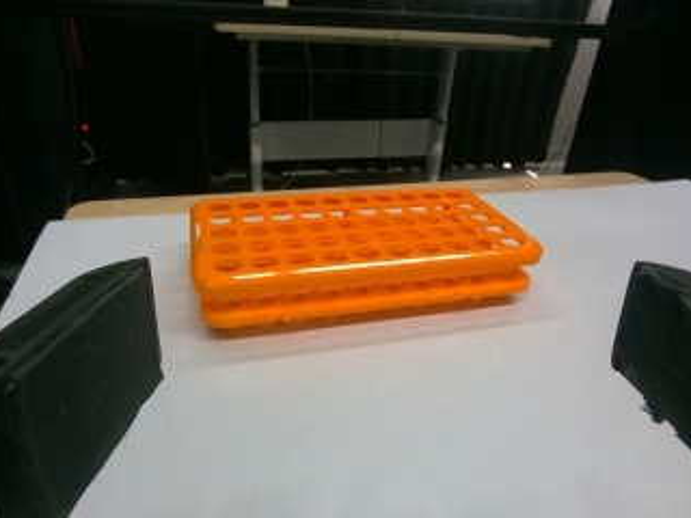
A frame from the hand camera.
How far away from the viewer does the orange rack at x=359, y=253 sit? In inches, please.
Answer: 12.6
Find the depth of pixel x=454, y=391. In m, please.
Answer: 0.272
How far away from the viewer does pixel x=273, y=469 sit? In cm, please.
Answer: 21.9
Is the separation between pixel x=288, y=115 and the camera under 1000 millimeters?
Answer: no
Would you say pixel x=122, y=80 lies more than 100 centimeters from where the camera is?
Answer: yes
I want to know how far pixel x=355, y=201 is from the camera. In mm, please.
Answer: 397
